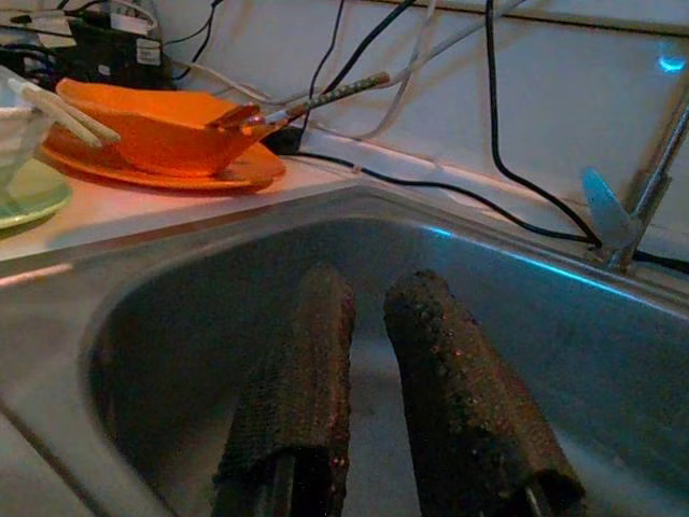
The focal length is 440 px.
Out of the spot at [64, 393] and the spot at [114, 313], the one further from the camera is the spot at [114, 313].
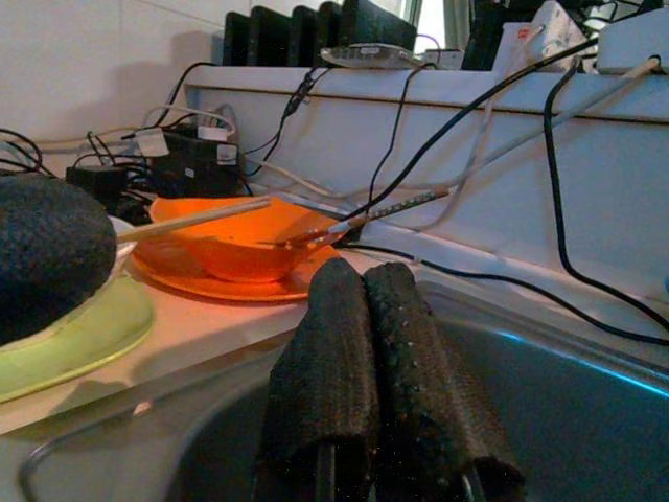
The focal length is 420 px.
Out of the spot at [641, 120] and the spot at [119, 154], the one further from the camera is the spot at [119, 154].
